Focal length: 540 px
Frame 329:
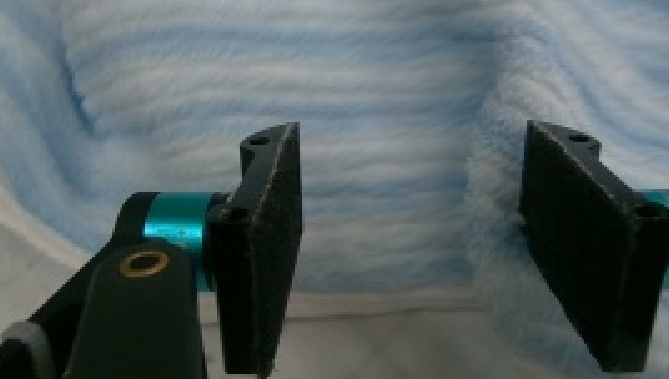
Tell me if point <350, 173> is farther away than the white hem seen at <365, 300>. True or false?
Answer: True
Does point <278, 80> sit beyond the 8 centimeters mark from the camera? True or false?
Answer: True
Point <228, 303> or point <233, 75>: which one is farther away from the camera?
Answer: Point <233, 75>
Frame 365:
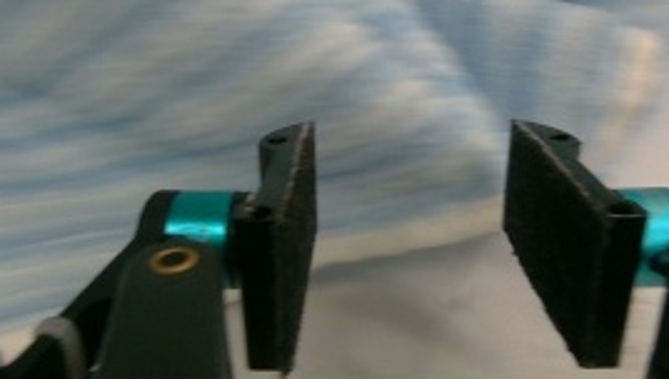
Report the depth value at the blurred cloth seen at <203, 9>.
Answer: 13.2 centimeters
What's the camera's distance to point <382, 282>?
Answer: 13.6 centimeters
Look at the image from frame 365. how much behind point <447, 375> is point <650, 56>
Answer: 3.2 centimeters
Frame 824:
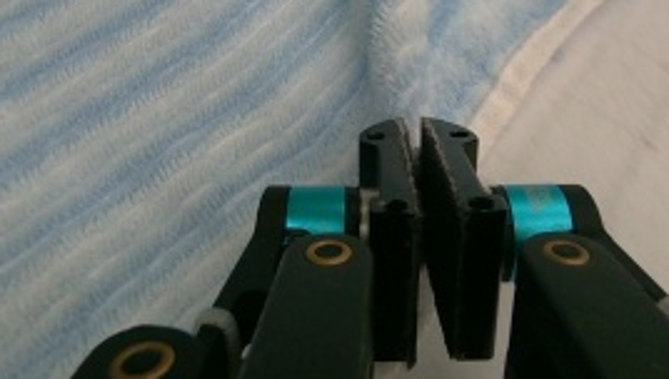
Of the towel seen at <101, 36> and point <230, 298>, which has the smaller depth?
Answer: Point <230, 298>
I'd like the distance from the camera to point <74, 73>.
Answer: 12.8 centimeters
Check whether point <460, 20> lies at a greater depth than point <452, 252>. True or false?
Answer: True
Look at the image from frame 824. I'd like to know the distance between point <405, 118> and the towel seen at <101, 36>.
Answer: 8.0 centimeters
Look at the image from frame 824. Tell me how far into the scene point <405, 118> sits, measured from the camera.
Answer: 10.5 centimeters
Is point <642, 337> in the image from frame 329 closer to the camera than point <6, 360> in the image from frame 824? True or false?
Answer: True
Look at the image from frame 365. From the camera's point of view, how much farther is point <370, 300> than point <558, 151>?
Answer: 4.9 centimeters
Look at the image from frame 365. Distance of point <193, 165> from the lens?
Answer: 13.7 centimeters
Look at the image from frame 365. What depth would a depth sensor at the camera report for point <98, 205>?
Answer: 13.2 centimeters
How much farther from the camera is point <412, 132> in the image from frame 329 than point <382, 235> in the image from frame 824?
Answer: 6.4 centimeters
